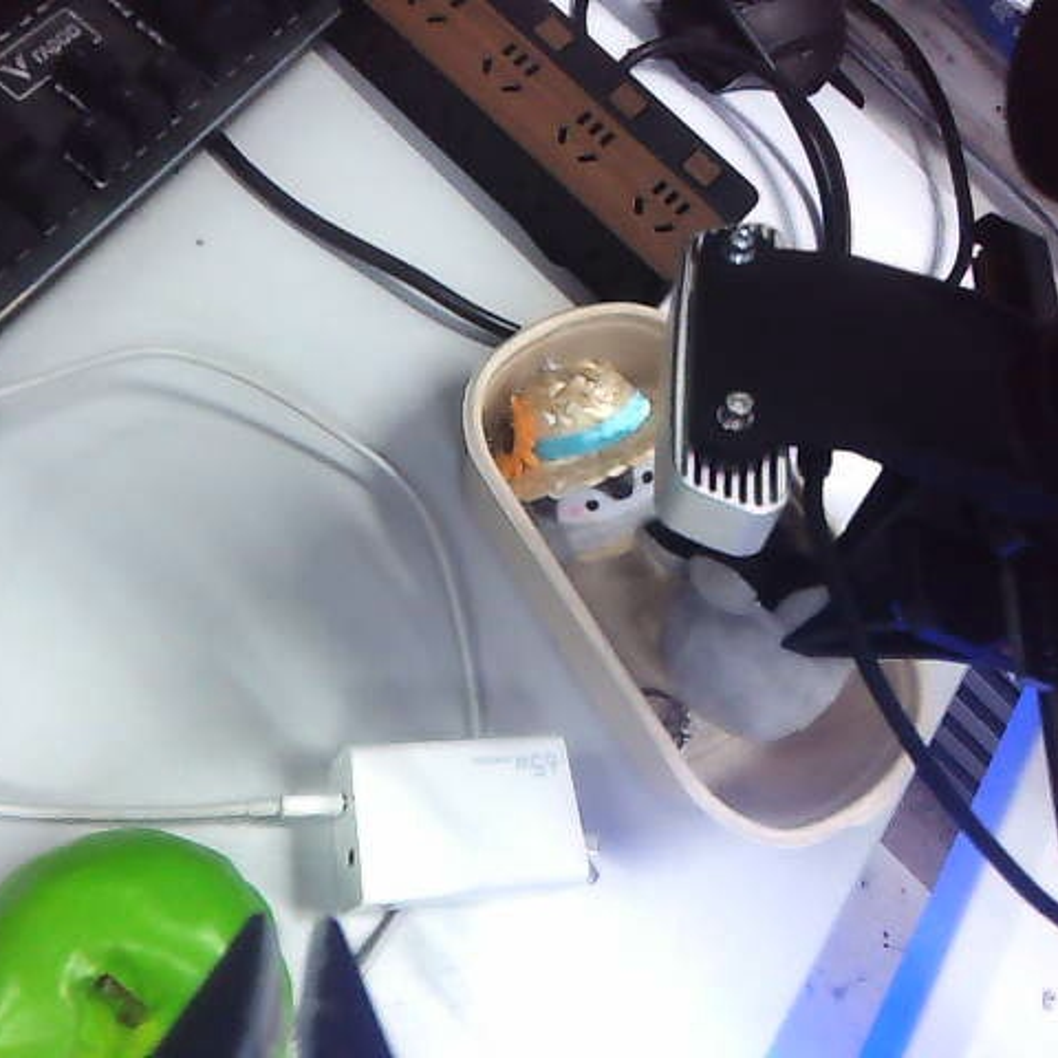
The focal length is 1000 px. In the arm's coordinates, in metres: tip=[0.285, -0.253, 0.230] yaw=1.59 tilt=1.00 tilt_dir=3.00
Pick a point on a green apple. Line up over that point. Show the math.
Green apple: pixel (91, 948)
Spot straight below the gripper: (160, 1001)
Gap right in the image ~ -0.020 m
Gap up in the image ~ 0.007 m
Image right, in the arm's axes = (cos(yaw), sin(yaw)) = (cos(1.59), sin(1.59)) = (-0.019, 1.000)
Image up, in the arm's axes = (-sin(yaw), cos(yaw)) = (-1.000, -0.019)
Move = gap right * image right + gap up * image up = -0.020 * (-0.019, 1.000) + 0.007 * (-1.000, -0.019) = (-0.007, -0.020) m
Target = tip + move = (0.285, -0.253) + (-0.007, -0.020) = (0.278, -0.273) m
Distance to move = sqrt((-0.007)**2 + (-0.020)**2) = 0.021 m
Lined up before moving (within 0.02 m)? 0.021 >= 0.02, so no
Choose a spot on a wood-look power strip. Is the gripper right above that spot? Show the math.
Wood-look power strip: pixel (532, 109)
Spot straight below the gripper: (160, 1001)
Gap right in the image ~ 0.103 m
Gap up in the image ~ 0.328 m
Image right, in the arm's axes = (cos(yaw), sin(yaw)) = (cos(1.59), sin(1.59)) = (-0.019, 1.000)
Image up, in the arm's axes = (-sin(yaw), cos(yaw)) = (-1.000, -0.019)
Move = gap right * image right + gap up * image up = 0.103 * (-0.019, 1.000) + 0.328 * (-1.000, -0.019) = (-0.330, 0.097) m
Target = tip + move = (0.285, -0.253) + (-0.330, 0.097) = (-0.045, -0.156) m
Distance to move = sqrt((-0.330)**2 + 0.097**2) = 0.344 m
Lined up (within 0.02 m)? 0.344 >= 0.02, so no
